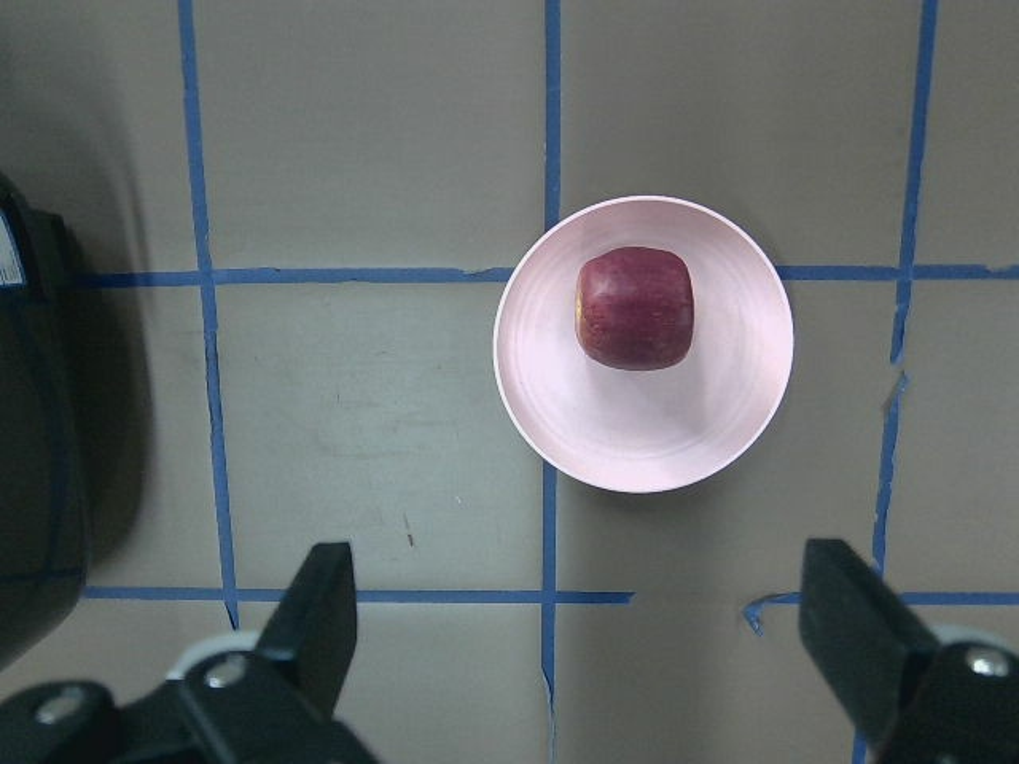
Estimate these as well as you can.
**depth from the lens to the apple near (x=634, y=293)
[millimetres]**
431 millimetres.

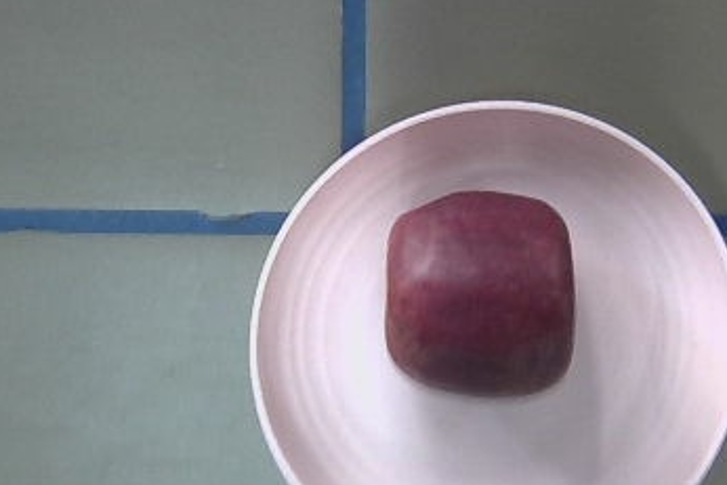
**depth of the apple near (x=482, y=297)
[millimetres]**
333 millimetres.

